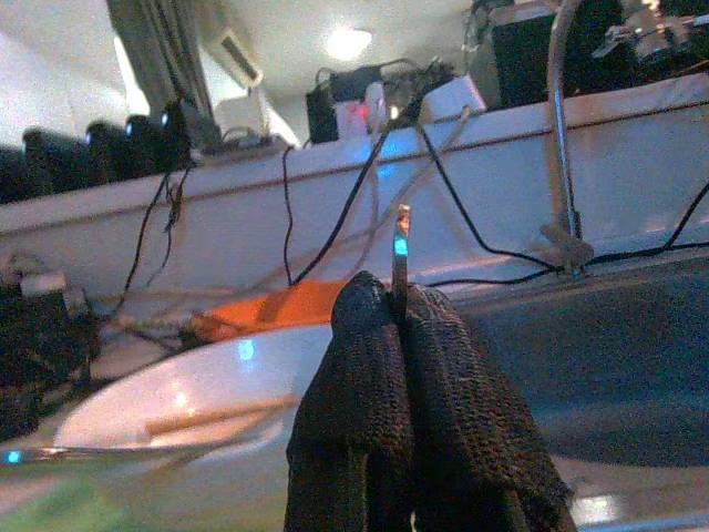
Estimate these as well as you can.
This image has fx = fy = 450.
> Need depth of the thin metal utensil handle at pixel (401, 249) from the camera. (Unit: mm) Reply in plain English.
Somewhere near 87 mm.
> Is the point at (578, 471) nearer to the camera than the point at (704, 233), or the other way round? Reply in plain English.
The point at (578, 471) is nearer the lens.
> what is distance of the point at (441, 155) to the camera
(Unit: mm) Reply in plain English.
Estimated at 602 mm.
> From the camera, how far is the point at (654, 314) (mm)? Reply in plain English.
Estimated at 527 mm.
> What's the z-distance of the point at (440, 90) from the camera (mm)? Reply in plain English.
About 563 mm from the camera.
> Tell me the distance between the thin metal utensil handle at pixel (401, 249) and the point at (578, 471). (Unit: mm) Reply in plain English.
About 484 mm.
